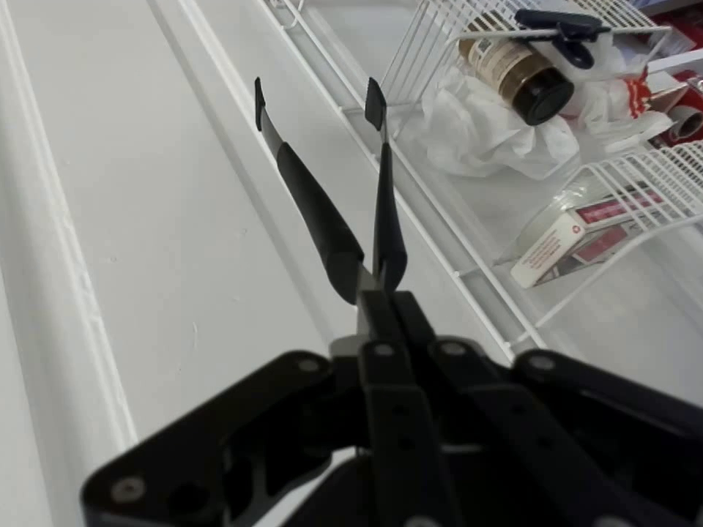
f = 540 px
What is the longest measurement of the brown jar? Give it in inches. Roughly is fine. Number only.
3
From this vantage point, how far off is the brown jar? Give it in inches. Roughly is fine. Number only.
17
